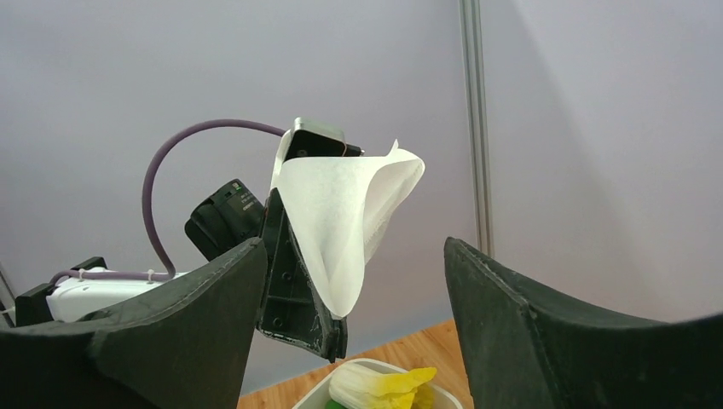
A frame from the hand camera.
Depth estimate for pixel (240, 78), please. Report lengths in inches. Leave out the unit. 28.3
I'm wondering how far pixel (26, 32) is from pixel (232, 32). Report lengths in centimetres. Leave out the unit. 32.8
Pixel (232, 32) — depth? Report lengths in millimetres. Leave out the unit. 696
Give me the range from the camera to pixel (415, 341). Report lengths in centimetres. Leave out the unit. 90.3
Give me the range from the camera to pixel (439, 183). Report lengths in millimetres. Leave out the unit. 911
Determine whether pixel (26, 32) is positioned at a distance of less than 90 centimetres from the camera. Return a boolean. True
